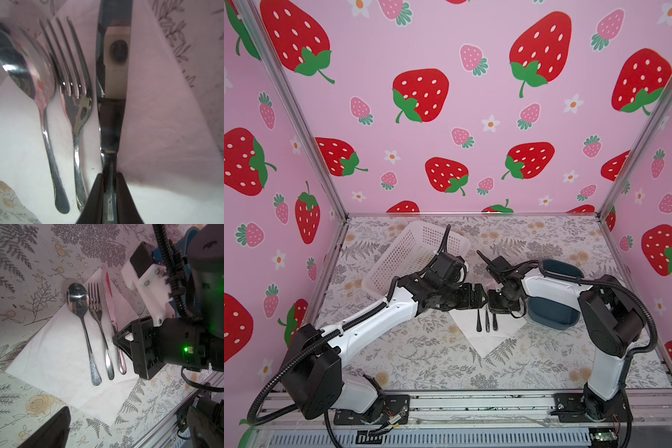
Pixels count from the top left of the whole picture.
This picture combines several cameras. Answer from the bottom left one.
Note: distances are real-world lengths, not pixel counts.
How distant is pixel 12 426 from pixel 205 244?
0.897 feet

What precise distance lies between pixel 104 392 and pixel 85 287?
0.18 metres

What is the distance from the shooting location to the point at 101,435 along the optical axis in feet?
0.79

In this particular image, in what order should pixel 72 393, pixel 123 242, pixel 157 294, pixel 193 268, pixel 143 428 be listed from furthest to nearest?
pixel 143 428 → pixel 123 242 → pixel 72 393 → pixel 157 294 → pixel 193 268

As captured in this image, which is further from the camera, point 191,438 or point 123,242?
point 123,242

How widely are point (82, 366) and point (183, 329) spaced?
0.551ft

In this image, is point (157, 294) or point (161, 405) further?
point (161, 405)

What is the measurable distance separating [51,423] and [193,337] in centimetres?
13.1

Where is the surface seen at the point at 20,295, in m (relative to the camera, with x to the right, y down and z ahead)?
(-0.119, -0.049, 0.187)

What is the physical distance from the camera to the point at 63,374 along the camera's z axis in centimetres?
20.8

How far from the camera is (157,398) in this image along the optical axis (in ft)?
1.01

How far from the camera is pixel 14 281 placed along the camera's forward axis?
18.5 centimetres

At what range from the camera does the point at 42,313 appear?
0.20 meters

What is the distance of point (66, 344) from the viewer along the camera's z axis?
0.21 metres

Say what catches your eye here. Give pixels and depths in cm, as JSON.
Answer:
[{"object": "spoon", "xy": [84, 332], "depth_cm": 22.4}, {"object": "fork", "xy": [100, 328], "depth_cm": 23.5}, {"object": "knife", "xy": [110, 307], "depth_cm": 24.4}]

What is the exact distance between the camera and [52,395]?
0.673ft

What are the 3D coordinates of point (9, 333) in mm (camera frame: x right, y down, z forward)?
(-130, -2, 183)

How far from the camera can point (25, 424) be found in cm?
19.0
